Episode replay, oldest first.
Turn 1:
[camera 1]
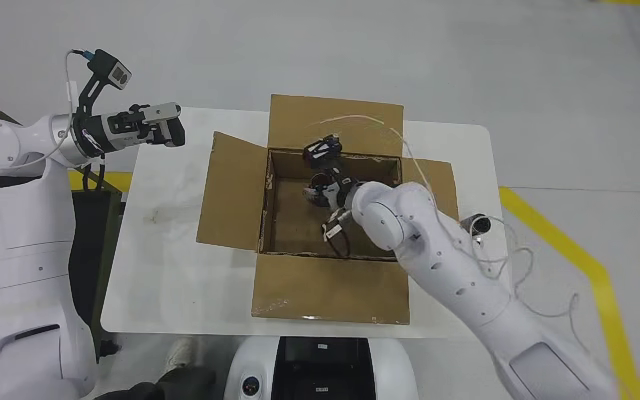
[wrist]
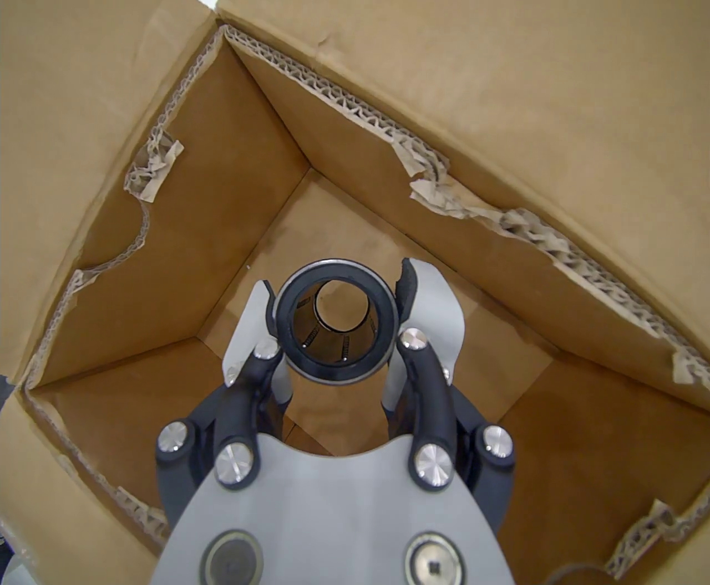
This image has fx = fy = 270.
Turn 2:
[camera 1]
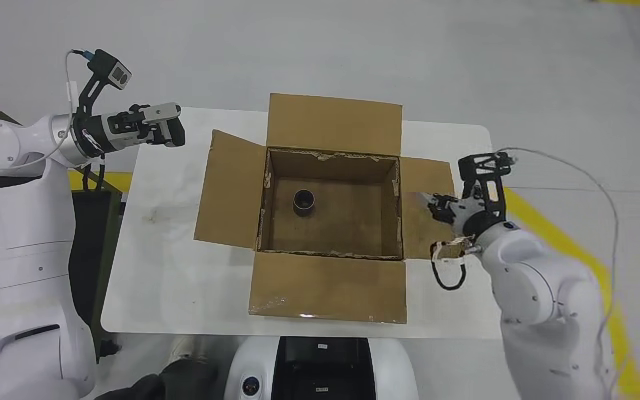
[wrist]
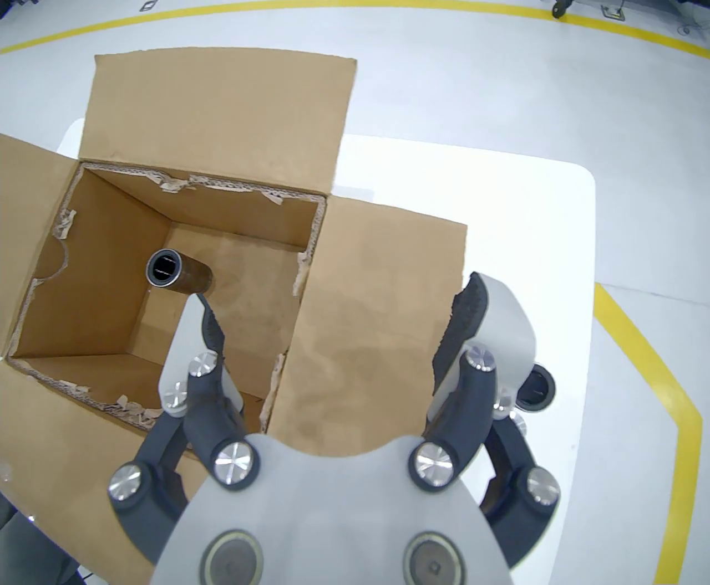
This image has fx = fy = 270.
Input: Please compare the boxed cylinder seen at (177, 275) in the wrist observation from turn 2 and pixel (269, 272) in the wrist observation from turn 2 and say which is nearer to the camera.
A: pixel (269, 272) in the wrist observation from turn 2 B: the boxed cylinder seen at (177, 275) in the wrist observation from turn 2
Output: B
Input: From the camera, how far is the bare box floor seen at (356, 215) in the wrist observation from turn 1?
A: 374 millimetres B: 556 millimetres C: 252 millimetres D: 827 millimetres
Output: C
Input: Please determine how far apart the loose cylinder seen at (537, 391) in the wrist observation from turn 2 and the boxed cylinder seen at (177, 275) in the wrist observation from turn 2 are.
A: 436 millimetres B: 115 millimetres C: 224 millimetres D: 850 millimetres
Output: A
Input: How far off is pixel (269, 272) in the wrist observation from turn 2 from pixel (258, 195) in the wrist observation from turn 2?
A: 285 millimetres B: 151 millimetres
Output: B
